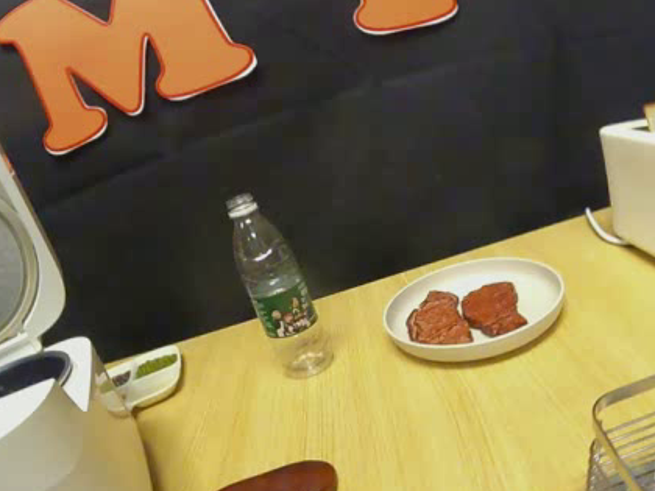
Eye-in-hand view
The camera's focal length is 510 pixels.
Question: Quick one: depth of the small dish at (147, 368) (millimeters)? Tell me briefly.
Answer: Depth: 668 millimetres.

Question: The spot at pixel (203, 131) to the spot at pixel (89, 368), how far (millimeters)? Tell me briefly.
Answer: About 459 millimetres apart.

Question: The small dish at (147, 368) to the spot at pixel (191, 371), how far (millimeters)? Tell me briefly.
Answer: Estimated: 78 millimetres.

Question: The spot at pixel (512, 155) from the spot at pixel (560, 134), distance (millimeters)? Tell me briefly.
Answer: Around 96 millimetres, point to point.

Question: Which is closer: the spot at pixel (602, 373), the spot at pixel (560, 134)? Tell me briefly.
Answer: The spot at pixel (602, 373), it seems.

